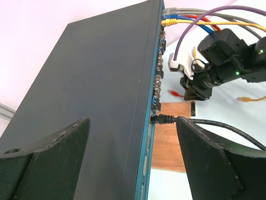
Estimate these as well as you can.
What advance is still needed to bring the fingertips level with the black plug seen at (164, 119)?
Options: 8 cm | 5 cm
5 cm
Which way should the end effector shift to line up with the black plug seen at (164, 119), left or right?
Options: left | right
right
